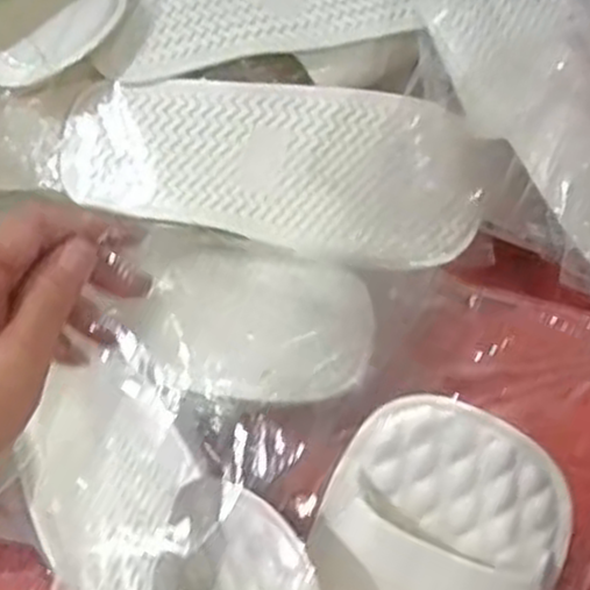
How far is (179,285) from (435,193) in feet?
0.553

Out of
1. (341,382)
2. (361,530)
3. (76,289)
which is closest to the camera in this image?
(76,289)

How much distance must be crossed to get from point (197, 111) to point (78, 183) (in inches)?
3.44

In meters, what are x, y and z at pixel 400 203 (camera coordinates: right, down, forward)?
(0.066, -0.057, 0.551)

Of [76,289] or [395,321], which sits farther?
[395,321]

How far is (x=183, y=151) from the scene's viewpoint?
55.3 centimetres

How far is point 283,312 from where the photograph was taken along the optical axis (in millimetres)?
531

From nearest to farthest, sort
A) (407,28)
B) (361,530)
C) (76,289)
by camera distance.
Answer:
(76,289)
(361,530)
(407,28)

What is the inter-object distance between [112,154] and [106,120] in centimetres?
2.3

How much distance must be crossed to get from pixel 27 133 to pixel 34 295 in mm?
279

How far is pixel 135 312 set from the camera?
1.707 ft

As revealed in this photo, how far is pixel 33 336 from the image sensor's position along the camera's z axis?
0.317m

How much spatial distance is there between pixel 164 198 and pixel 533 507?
0.289 m

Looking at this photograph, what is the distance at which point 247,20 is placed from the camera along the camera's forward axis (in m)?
0.577

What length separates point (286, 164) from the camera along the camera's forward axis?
55.4 cm

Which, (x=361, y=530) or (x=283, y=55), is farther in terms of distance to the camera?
(x=283, y=55)

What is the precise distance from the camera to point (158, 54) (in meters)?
0.561

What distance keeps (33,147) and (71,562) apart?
26.6 centimetres

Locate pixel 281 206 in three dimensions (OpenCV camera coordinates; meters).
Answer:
(-0.009, -0.056, 0.553)

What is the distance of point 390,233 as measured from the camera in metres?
0.552

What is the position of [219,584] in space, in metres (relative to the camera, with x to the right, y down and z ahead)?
(-0.035, 0.133, 0.397)

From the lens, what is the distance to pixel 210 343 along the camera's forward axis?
526 mm
